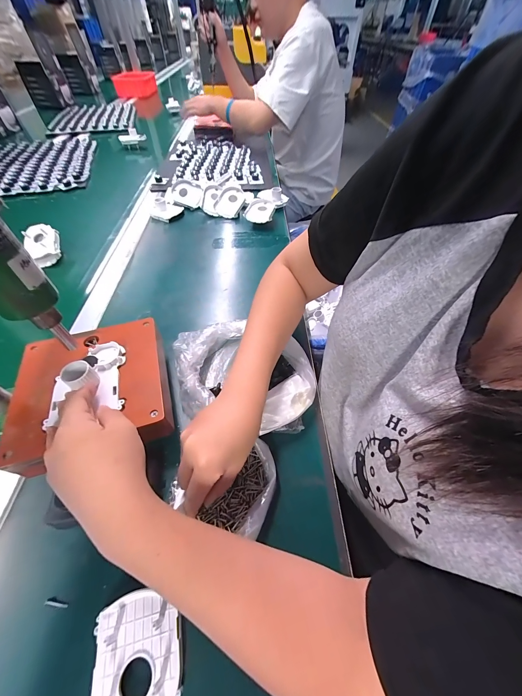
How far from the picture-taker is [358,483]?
0.824ft

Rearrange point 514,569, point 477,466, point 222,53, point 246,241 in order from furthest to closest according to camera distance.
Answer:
point 222,53, point 246,241, point 477,466, point 514,569

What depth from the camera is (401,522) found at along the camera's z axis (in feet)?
0.632

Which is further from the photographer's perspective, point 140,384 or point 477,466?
point 140,384

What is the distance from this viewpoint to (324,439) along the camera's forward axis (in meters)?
0.319

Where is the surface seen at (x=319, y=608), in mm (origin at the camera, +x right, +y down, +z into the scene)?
(42, 187, 185)

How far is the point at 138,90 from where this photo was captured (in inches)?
53.41

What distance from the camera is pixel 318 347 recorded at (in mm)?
598

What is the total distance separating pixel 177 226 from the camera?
24.80 inches

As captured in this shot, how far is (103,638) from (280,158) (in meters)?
1.320

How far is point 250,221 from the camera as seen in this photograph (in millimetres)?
613

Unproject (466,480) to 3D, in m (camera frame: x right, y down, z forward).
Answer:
(0.127, 0.082, 0.159)

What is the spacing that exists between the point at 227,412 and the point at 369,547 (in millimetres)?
336

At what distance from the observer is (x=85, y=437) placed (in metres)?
0.194

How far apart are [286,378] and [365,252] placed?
6.85 inches

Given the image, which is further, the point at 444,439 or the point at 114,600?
the point at 114,600

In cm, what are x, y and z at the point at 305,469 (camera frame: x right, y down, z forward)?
(5.1, 14.2, 29.8)

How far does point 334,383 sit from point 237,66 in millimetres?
1413

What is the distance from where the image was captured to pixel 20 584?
23.4cm

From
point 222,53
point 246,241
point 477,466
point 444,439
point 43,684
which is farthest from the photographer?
point 222,53

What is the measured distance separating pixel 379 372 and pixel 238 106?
103.2 cm

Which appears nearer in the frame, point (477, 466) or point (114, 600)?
point (477, 466)

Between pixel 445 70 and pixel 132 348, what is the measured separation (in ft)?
8.481
